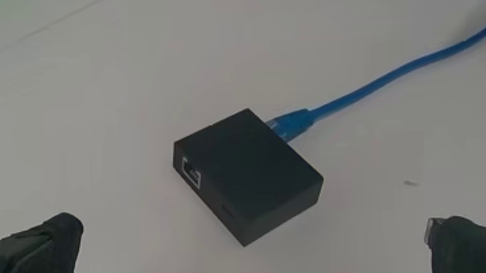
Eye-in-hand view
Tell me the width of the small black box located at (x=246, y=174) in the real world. 5.3 centimeters
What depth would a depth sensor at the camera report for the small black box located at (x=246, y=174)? 21.7 centimeters
